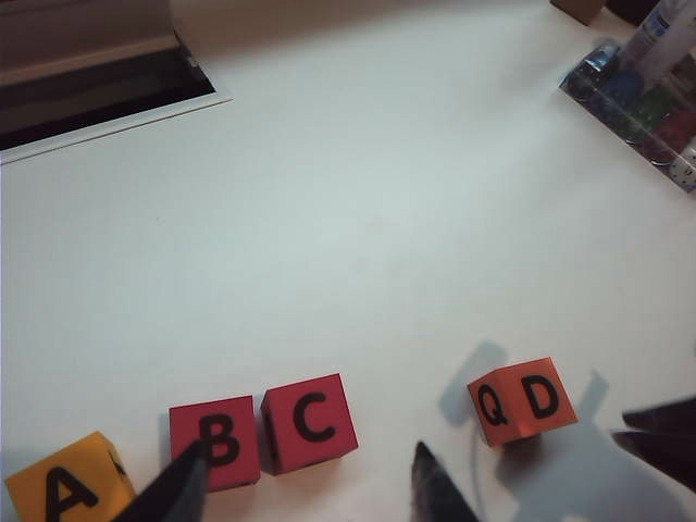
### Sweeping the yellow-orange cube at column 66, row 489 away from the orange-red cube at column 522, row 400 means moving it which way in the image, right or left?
left

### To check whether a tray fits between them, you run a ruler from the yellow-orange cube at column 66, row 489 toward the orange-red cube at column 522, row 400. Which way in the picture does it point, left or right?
right

